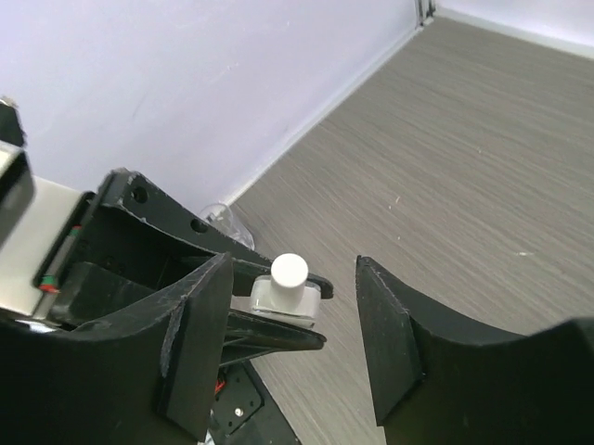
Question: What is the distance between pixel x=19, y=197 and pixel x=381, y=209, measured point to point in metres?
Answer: 0.49 metres

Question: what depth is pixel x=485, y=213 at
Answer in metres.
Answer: 0.50 metres

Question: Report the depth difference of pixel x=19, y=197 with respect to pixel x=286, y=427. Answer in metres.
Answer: -0.33 metres

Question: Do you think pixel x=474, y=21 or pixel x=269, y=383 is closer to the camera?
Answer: pixel x=269, y=383

